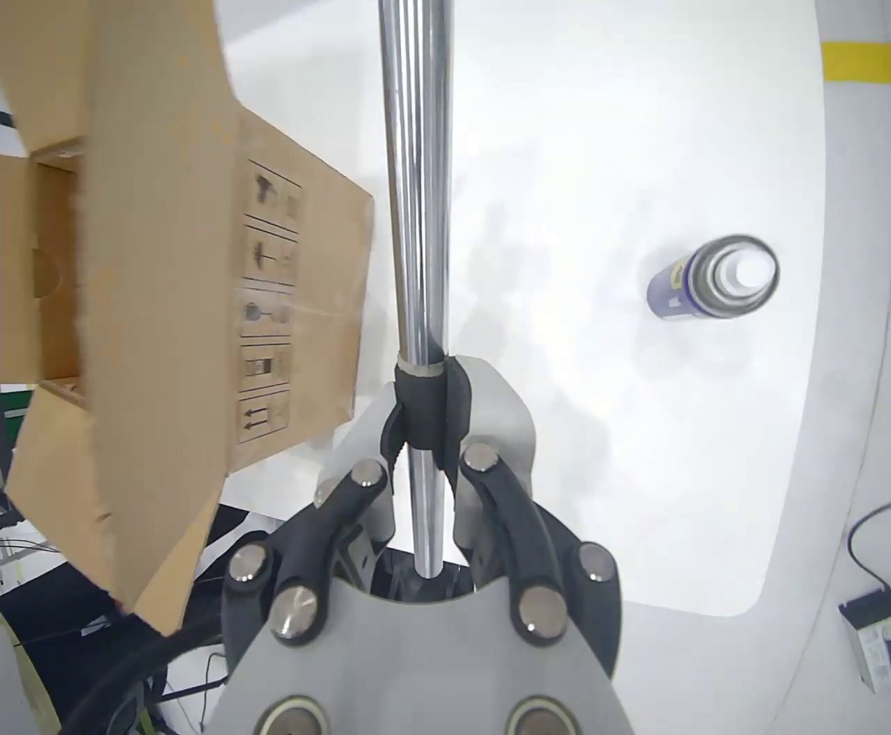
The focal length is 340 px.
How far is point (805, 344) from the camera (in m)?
0.23
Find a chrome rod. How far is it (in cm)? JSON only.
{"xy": [413, 209], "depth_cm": 8.3}
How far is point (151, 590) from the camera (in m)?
0.22
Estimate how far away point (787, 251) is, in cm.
23.2
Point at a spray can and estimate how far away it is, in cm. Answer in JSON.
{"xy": [710, 278], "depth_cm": 17.1}
